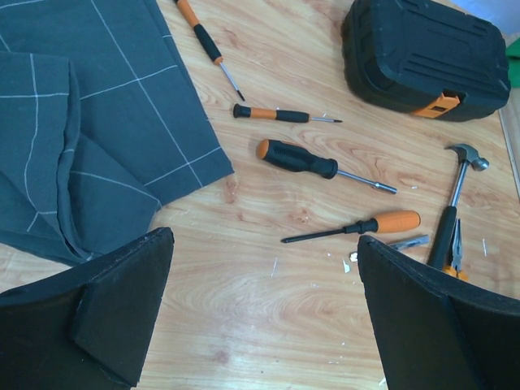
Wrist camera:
### If the picture were reflected across its vertical centre line, is the orange-handled screwdriver near x=210, y=48 then to the left or right of the pliers near x=452, y=264?
right

### If something is placed just left of the pliers near x=452, y=264 in the picture, is it on the side of the pliers near x=452, y=264 that faces the orange-handled screwdriver near x=210, y=48?
yes

